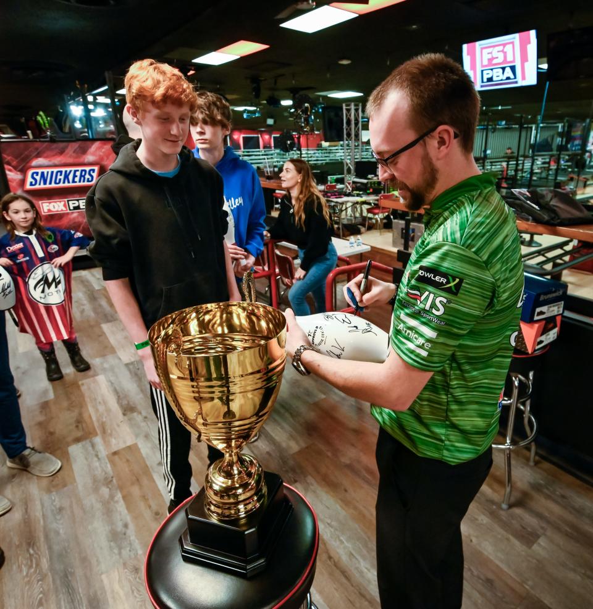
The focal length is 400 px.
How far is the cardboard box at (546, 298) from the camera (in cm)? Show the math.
Edge pixels: (528, 273), (528, 323)
Actual span ≈ 21.4 cm
Apparent span = 323 - 273 = 50 px
Depth = focal length · actual span / apparent span = 400 · 21.4 / 50 = 171.2 cm
